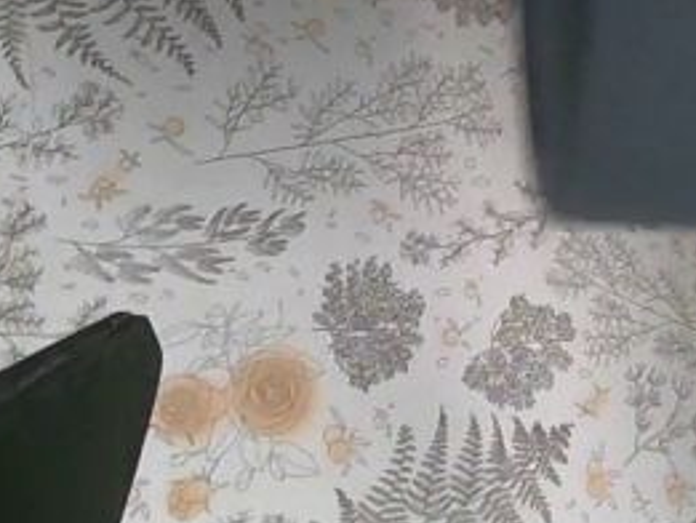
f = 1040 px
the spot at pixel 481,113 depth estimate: 21.6 in
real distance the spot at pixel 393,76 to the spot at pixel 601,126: 12.7 in
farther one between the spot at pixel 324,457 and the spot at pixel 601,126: The spot at pixel 324,457
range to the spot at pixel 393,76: 20.8 in
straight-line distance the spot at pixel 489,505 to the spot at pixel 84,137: 10.5 in
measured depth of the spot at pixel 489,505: 20.9 in
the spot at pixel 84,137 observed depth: 18.1 in
